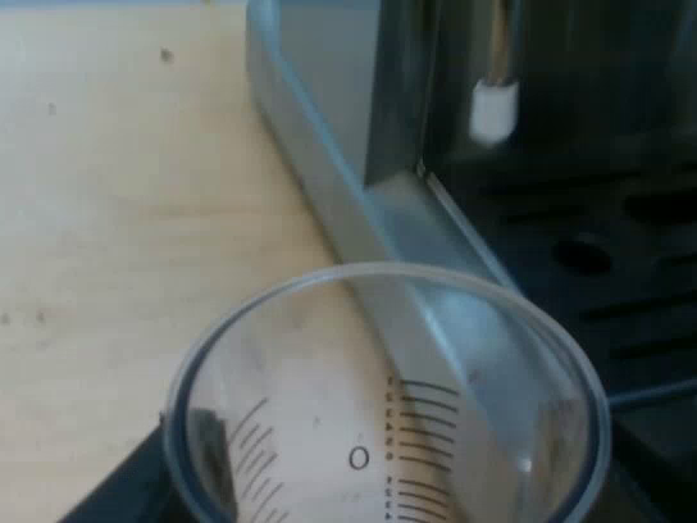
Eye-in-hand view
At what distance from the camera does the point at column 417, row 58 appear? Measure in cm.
The point at column 417, row 58 sits about 24.3 centimeters away.
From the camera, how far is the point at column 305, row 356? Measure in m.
Maybe 0.119 meters.
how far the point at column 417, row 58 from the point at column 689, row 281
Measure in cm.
approx 10.5 centimeters
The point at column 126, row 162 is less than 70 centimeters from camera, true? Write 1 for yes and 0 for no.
1
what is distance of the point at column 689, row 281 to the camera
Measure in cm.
It's 22.8 centimeters away.
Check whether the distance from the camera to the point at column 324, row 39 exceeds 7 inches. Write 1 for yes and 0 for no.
1
